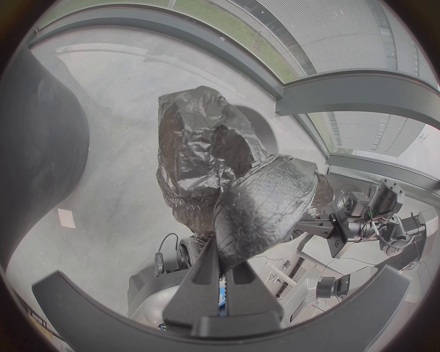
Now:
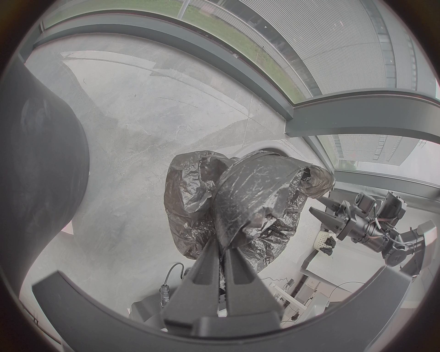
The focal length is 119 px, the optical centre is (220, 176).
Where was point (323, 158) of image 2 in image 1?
[317, 141]
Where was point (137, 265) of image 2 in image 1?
[133, 236]
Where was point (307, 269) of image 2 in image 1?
[303, 251]
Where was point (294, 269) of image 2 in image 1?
[290, 250]
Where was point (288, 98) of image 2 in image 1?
[278, 78]
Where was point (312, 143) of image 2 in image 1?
[305, 125]
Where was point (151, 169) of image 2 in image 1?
[144, 142]
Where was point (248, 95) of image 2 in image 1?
[236, 75]
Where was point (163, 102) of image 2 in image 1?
[154, 82]
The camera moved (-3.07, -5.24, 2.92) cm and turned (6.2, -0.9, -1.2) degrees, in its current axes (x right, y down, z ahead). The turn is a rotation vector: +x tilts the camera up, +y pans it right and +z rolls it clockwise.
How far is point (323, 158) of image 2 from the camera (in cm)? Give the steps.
In image 1: (317, 141)
Lens distortion: too large to triangulate
Depth ≈ 91.4 cm
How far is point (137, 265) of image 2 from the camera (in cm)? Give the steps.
In image 1: (133, 236)
Lens distortion: too large to triangulate
Depth ≈ 27.9 cm
